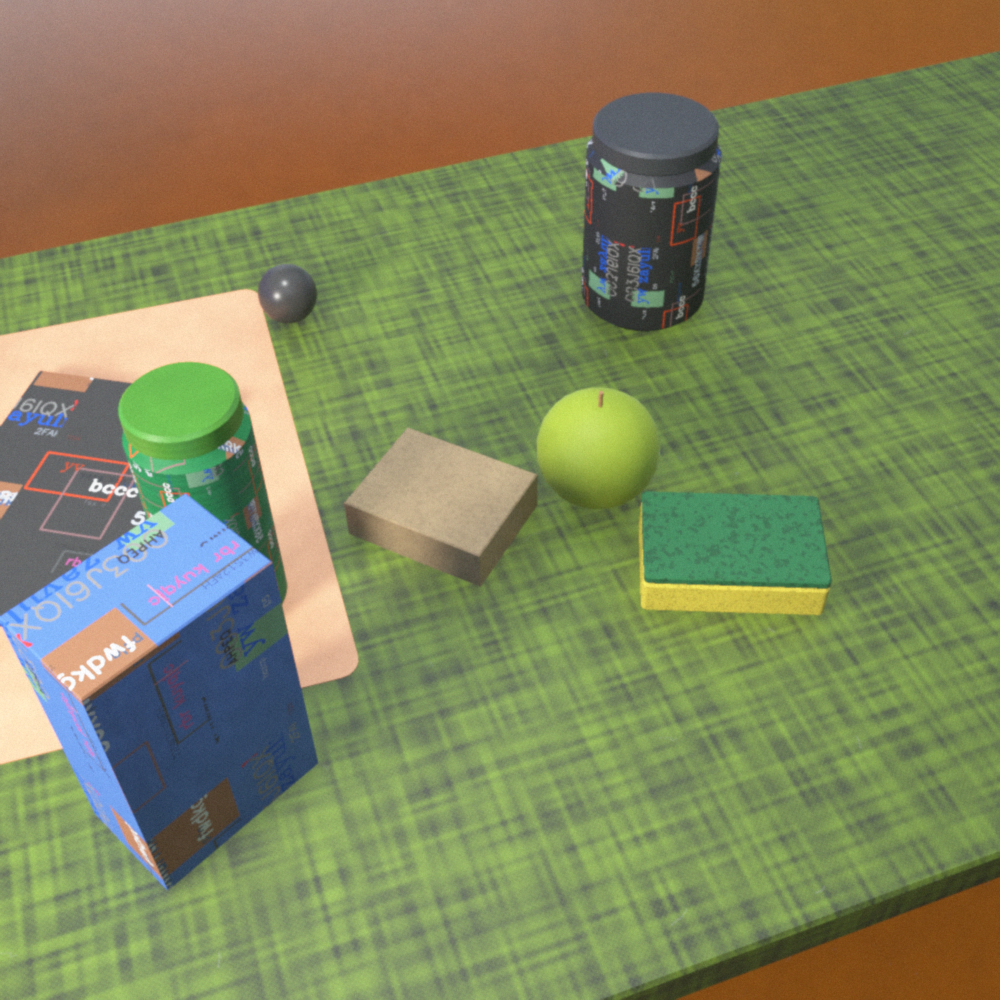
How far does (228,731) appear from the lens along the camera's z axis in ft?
1.780

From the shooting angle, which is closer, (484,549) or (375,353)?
(484,549)

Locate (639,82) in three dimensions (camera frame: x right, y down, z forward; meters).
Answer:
(0.295, -0.882, 2.644)

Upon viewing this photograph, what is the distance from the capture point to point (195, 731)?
0.524 m

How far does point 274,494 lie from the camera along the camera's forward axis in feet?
2.439

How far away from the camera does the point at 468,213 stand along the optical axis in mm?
943

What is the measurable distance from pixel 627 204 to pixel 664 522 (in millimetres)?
212

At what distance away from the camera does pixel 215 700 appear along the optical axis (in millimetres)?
524

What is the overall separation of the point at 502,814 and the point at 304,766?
3.89 inches

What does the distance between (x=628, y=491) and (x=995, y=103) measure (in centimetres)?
58.0

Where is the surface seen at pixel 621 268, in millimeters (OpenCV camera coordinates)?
(78, -149, 804)

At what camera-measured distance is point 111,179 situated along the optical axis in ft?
7.945

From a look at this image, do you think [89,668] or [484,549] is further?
[484,549]

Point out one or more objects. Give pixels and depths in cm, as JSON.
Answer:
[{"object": "jar", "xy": [649, 210], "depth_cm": 76.7}, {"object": "sponge", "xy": [733, 553], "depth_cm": 66.8}]

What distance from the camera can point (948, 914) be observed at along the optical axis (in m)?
1.373

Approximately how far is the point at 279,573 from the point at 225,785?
0.136 m

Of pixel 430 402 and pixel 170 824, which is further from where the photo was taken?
pixel 430 402

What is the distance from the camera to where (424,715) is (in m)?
0.635
